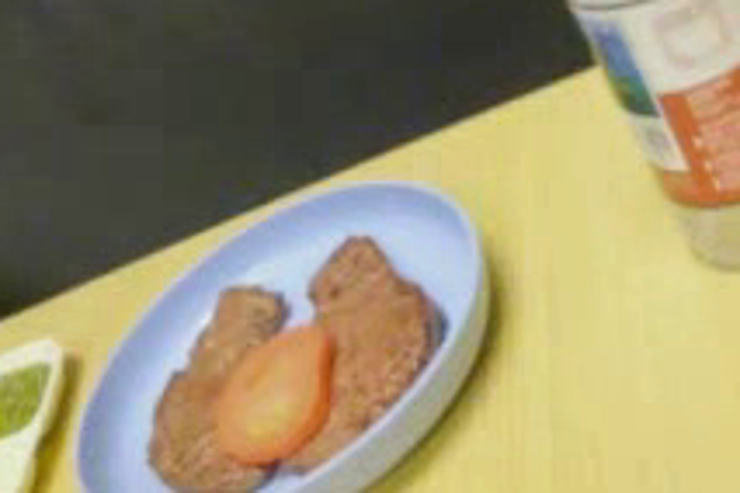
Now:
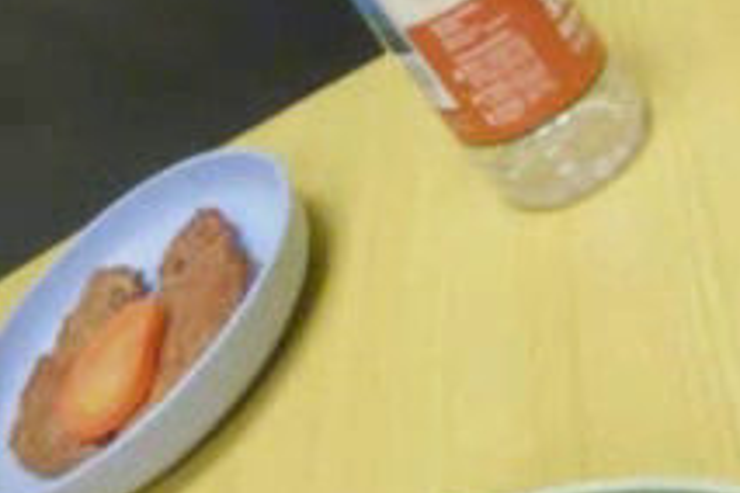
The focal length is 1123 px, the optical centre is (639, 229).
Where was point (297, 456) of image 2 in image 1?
[499, 492]
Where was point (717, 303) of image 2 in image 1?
out of view
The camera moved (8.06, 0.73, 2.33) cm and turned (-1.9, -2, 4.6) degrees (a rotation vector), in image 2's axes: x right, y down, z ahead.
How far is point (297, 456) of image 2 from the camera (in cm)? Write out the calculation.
Match in image 1: (499, 492)
Lens distortion: too large to triangulate
Depth by eye ≈ 32.8 cm
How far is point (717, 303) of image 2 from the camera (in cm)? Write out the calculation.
Match in image 1: out of view, so can't triangulate
Depth by eye ≈ 29.5 cm
